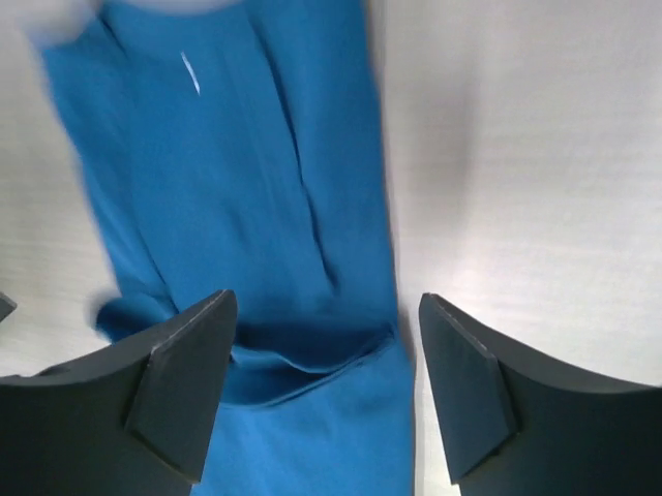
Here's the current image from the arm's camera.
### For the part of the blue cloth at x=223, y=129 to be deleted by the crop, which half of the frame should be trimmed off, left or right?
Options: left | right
left

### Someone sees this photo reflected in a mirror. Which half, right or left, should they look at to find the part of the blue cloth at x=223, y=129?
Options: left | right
right

